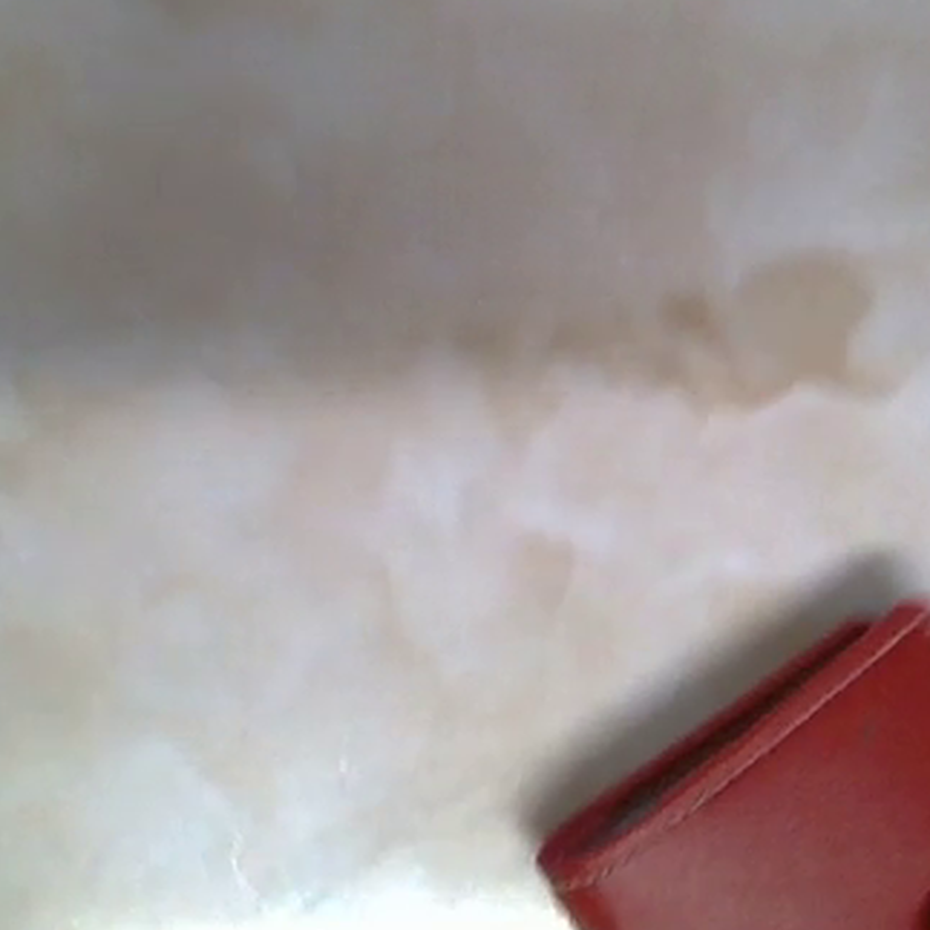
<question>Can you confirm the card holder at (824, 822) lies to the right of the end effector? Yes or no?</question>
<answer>yes</answer>
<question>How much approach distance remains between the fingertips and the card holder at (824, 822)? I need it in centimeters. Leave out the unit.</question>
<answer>5.7</answer>
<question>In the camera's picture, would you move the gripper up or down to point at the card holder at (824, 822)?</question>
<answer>down</answer>
